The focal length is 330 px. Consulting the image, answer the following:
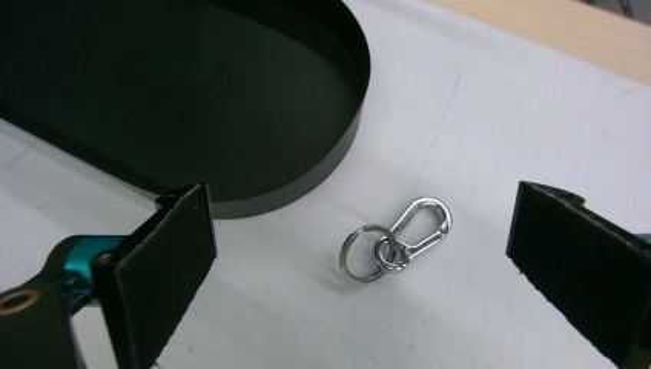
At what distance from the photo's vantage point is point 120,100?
19.3 centimetres

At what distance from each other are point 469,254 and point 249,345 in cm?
11.4

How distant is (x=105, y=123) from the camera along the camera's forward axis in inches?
7.36

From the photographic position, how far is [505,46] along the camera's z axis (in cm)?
22.1

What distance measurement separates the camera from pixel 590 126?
0.653 ft

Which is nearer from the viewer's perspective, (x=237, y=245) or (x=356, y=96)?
(x=237, y=245)

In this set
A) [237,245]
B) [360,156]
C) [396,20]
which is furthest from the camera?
[396,20]

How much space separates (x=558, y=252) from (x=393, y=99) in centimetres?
14.1

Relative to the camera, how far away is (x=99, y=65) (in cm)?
20.1

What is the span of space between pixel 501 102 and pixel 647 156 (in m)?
0.086

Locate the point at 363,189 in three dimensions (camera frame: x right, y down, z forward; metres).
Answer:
(0.021, 0.003, 0.180)

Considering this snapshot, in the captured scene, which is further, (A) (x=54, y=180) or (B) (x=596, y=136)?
(B) (x=596, y=136)

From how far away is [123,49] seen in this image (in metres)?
0.206

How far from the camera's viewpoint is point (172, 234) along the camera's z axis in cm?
7.5

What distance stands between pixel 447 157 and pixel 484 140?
26 millimetres

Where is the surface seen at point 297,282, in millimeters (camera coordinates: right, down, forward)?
(-13, 47, 161)

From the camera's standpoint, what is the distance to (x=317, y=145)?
186mm
